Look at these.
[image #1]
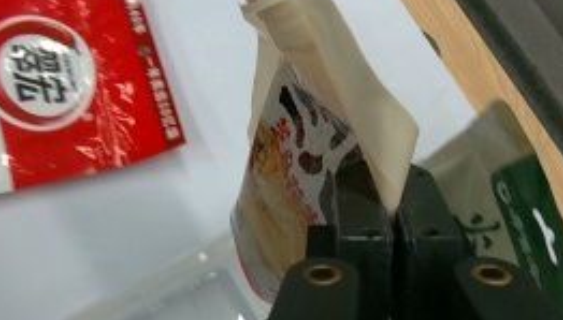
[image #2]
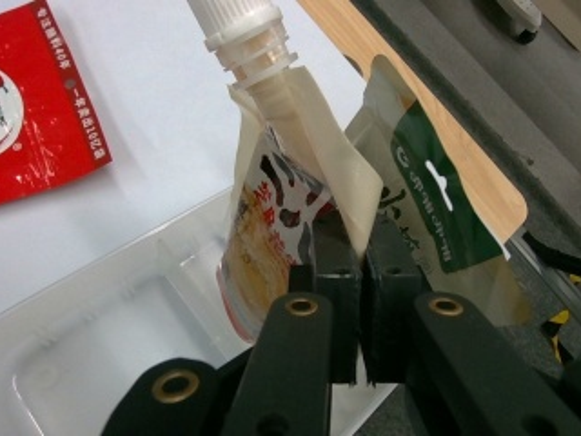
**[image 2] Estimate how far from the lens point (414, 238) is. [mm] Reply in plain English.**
Estimated at 205 mm.

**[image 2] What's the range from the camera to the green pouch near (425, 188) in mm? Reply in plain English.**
It's 183 mm away.

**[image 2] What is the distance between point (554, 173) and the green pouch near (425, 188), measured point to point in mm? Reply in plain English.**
I get 1410 mm.

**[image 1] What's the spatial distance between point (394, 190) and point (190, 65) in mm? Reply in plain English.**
About 285 mm.

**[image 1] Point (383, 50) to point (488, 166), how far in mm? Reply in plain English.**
Around 204 mm.

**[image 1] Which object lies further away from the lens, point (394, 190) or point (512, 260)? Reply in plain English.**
Looks like point (512, 260).

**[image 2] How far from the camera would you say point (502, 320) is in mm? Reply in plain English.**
That's 158 mm.

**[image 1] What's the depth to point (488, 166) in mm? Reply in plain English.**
Estimated at 227 mm.

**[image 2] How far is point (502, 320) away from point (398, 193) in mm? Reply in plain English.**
81 mm or so.

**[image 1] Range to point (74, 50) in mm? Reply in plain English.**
Its depth is about 328 mm.

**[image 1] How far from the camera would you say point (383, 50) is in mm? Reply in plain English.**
I'd say 405 mm.

